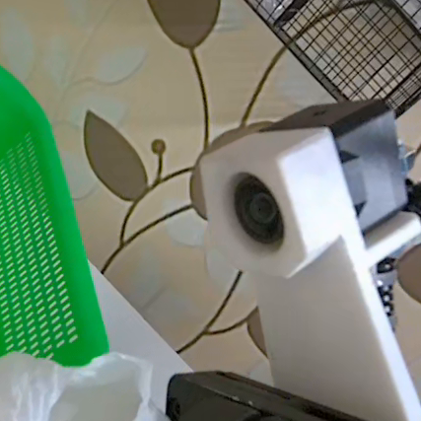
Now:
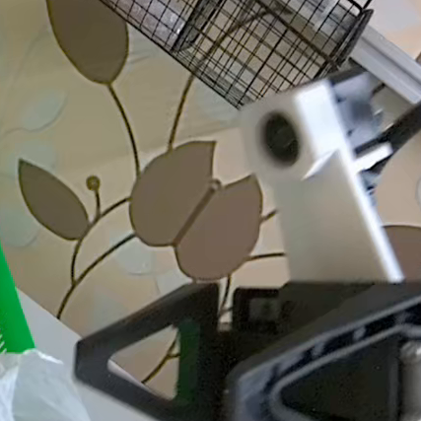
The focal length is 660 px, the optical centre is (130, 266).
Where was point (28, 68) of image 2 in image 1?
[111, 19]
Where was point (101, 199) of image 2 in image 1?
[163, 165]
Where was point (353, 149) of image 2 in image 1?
moved
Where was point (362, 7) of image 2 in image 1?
out of view
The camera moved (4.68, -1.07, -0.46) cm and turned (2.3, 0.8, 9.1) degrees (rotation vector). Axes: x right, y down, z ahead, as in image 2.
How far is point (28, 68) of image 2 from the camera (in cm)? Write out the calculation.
In image 1: (111, 19)
Lens distortion: small, but non-square pixels can throw off triangulation
Depth: about 74.2 cm
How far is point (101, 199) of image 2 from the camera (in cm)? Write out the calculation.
In image 1: (163, 165)
Lens distortion: small, but non-square pixels can throw off triangulation
Depth: about 77.1 cm
